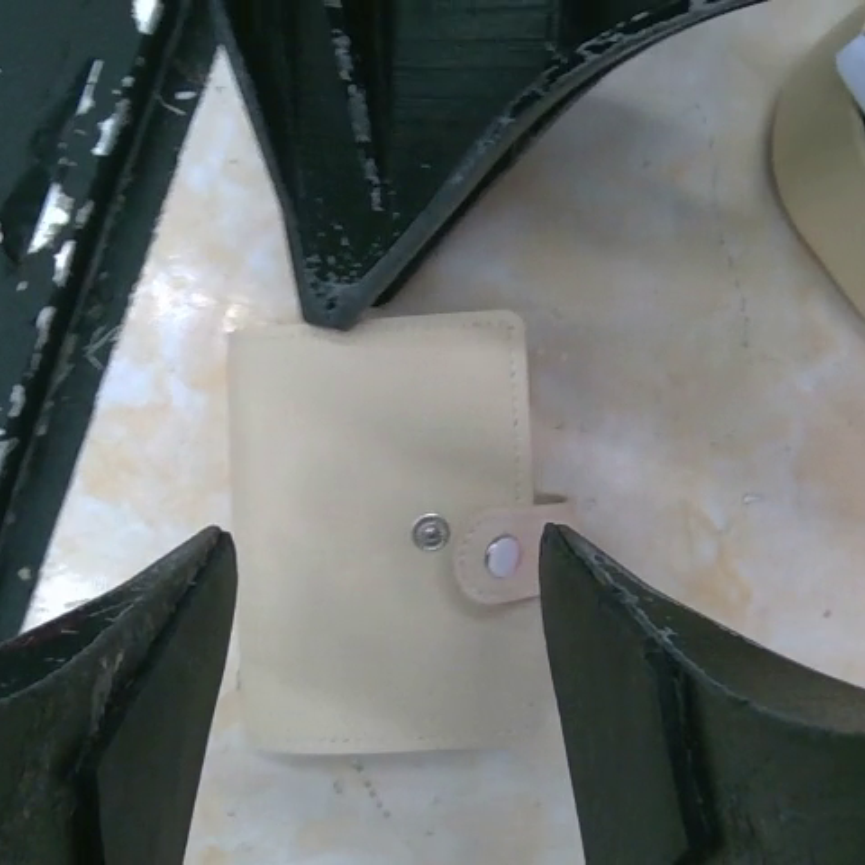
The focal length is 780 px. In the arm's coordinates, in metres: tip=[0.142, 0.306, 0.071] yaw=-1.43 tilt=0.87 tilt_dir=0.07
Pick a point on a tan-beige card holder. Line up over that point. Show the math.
Tan-beige card holder: pixel (388, 518)
Going straight down, the gripper lands at: (373, 520)
Error right in the image ~ 0.003 m
Error up in the image ~ 0.001 m
Image right, in the arm's axes = (cos(yaw), sin(yaw)) = (cos(-1.43), sin(-1.43)) = (0.140, -0.990)
Image up, in the arm's axes = (-sin(yaw), cos(yaw)) = (0.990, 0.140)
Move = error right * image right + error up * image up = 0.003 * (0.140, -0.990) + 0.001 * (0.990, 0.140) = (0.001, -0.003) m
Target = tip + move = (0.142, 0.306) + (0.001, -0.003) = (0.143, 0.303) m
Distance to move = sqrt(0.001**2 + (-0.003)**2) = 0.003 m
Lined up already (within 0.02 m)? 0.003 < 0.02, so yes
